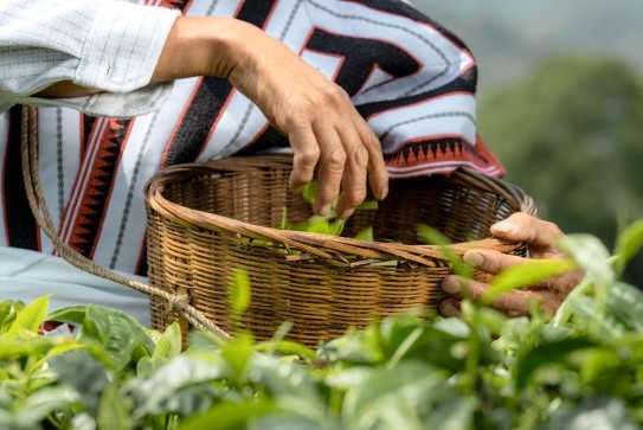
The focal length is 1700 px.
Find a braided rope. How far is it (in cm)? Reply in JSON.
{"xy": [70, 251], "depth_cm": 139.5}
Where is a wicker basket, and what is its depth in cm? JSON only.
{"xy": [309, 262], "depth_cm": 127.1}
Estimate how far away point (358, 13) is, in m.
1.587
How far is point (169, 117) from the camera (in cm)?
151.9
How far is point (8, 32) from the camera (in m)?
1.297
